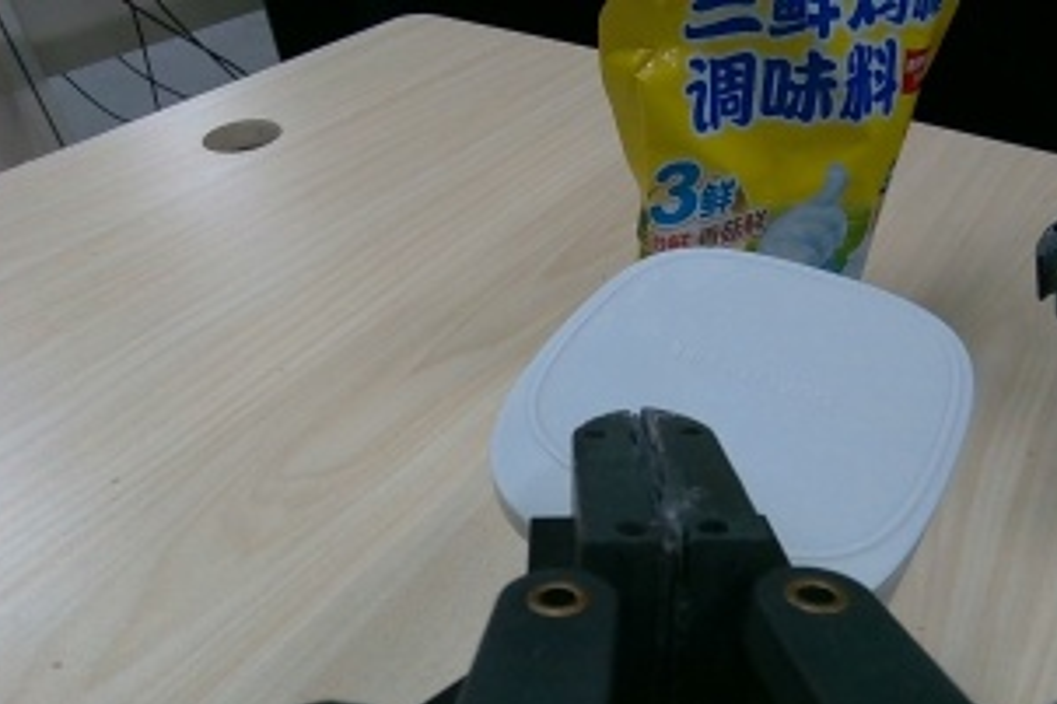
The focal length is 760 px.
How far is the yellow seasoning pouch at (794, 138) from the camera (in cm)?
24.2
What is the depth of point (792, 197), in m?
0.244
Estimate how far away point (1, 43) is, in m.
0.835
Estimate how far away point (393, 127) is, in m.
0.472
